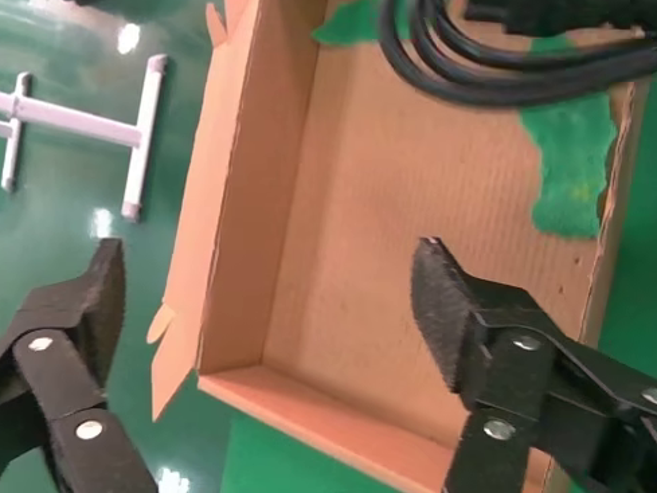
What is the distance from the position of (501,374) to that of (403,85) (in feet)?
0.760

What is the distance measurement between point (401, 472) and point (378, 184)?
5.72 inches

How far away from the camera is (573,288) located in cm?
26.1

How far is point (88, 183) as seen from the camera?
200.9cm

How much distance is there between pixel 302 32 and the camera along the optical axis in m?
0.341

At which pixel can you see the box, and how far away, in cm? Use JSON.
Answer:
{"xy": [241, 179], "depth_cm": 32.8}

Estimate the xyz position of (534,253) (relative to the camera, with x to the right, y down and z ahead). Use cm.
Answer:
(8.8, 0.3, 27.2)

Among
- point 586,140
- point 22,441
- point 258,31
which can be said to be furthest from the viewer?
point 258,31

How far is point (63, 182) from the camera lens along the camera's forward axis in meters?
2.103

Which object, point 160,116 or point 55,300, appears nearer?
point 55,300

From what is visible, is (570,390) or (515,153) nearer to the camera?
(570,390)

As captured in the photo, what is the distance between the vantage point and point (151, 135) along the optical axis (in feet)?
5.808

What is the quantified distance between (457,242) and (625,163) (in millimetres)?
80

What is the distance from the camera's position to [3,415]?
3.88 inches

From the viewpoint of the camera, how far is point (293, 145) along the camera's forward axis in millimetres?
349

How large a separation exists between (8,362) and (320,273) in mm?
241

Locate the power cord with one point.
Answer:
(577, 4)

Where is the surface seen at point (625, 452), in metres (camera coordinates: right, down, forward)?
(0.049, 0.034, 0.107)

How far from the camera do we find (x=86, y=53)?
2.005m
